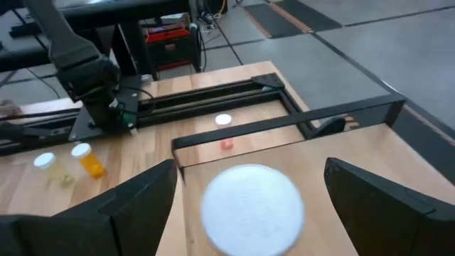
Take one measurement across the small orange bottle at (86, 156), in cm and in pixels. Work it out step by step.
True size ~ 6.5 cm
Endpoints: (76, 146), (103, 174)
Apparent size = sqrt((103 - 76)**2 + (174 - 146)**2) = 39 px
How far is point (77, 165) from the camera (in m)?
0.413
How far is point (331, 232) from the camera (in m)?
0.151
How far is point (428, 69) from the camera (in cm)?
213.8
